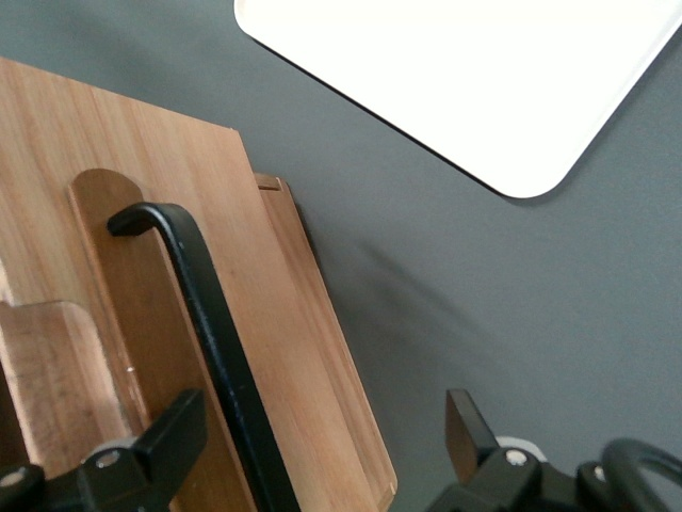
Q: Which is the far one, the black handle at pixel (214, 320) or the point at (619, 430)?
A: the point at (619, 430)
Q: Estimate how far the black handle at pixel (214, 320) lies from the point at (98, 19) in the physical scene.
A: approximately 23.9 inches
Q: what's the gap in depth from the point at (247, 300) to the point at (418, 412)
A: approximately 7.4 inches
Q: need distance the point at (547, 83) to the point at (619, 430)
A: approximately 11.2 inches
